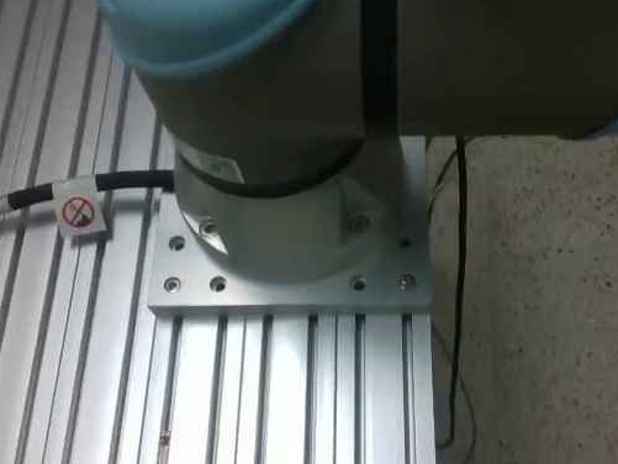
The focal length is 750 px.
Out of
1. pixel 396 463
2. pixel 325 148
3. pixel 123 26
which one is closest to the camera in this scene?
pixel 123 26

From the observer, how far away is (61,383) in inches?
19.27

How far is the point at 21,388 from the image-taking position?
49.1 cm

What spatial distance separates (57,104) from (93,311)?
17.8 centimetres

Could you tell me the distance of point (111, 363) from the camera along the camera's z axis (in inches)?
19.35

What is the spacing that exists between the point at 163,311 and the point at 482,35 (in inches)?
10.89

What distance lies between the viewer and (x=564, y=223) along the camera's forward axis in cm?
140.6

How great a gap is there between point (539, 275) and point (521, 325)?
10.3cm

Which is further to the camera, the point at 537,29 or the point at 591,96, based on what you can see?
the point at 591,96

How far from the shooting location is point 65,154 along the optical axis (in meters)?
0.57

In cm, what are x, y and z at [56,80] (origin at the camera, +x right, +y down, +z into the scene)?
(-19.8, -11.8, 60.4)

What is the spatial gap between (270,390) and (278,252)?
93 millimetres

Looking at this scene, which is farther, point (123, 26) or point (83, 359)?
point (83, 359)

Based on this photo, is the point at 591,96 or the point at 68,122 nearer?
the point at 591,96

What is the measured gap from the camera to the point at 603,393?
1.27 m

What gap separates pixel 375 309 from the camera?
47.7cm

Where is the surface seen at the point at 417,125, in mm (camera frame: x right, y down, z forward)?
(53, -52, 368)

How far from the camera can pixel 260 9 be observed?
0.942 ft

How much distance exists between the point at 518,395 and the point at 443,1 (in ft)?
3.56

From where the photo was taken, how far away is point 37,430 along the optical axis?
478 millimetres

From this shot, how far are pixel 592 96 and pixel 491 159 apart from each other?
3.869 ft

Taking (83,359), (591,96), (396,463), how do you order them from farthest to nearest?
(83,359) → (396,463) → (591,96)

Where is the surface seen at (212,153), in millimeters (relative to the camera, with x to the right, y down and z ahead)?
(-46, -38, 367)
